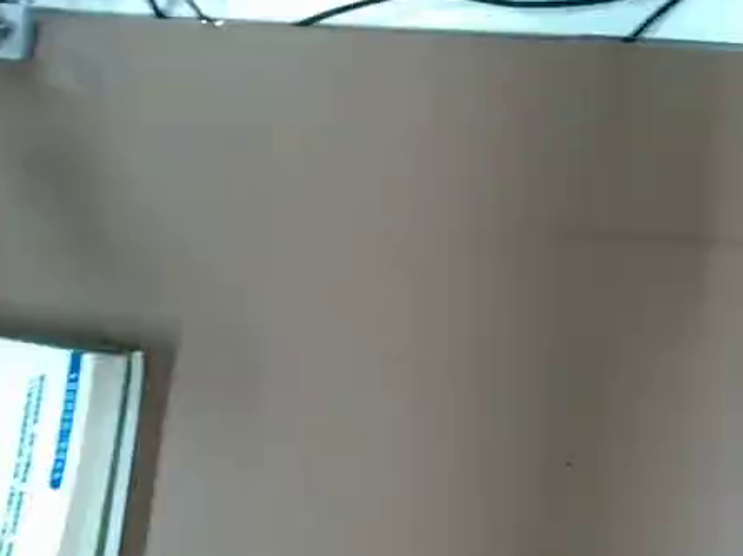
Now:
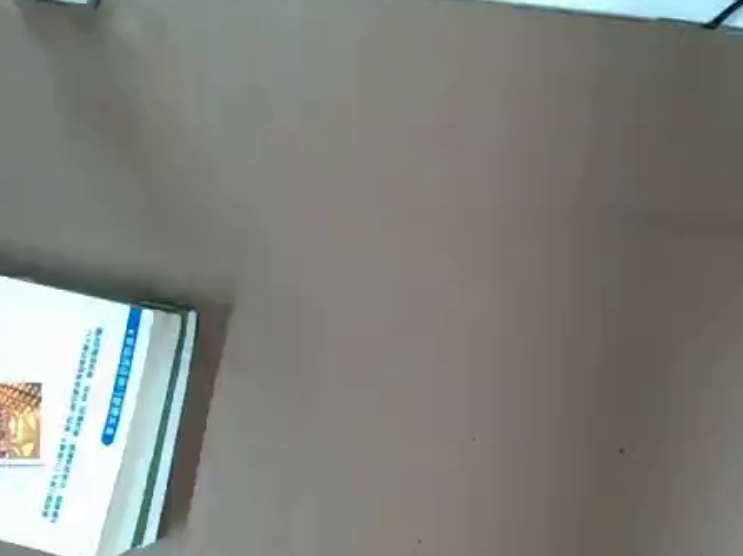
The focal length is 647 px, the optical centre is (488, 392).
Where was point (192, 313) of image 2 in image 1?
[137, 355]
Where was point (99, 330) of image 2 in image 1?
[42, 377]
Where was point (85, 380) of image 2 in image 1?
[31, 427]
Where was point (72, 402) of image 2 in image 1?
[19, 449]
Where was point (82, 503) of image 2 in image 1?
[33, 548]
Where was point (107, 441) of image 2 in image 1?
[55, 485]
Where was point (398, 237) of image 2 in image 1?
[336, 265]
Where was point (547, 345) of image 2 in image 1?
[488, 363]
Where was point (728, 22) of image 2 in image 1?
[646, 34]
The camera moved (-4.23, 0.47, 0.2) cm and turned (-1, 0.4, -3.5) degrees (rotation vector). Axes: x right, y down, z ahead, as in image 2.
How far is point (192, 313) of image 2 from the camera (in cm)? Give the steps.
Same point in image 1: (137, 355)
Lens distortion: small
With the camera's turn undone = (137, 355) rotated by (1, -0.4, 3.5) degrees = (134, 322)
Disparity in x = 134 - 192 = -58 px
Pixels from centre = 134 - 488 = -354 px
Depth = (focal length * move right - pixels from centre * move ahead) / disparity = (647 * (-4.23) - (-354) * 0.2) / (-58) = (-2736.81 - (-70.8)) / (-58) = -2666.01 / (-58) = 46.0 cm
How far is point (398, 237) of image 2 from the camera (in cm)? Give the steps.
Same point in image 1: (336, 265)
Lens distortion: small
With the camera's turn undone = (336, 265) rotated by (1, -0.4, 3.5) degrees = (339, 244)
Disparity in x = 339 - 398 = -59 px
Pixels from centre = 339 - 488 = -149 px
Depth = (focal length * move right - pixels from centre * move ahead) / disparity = (647 * (-4.23) - (-149) * 0.2) / (-59) = (-2736.81 - (-29.8)) / (-59) = -2707.01 / (-59) = 45.9 cm
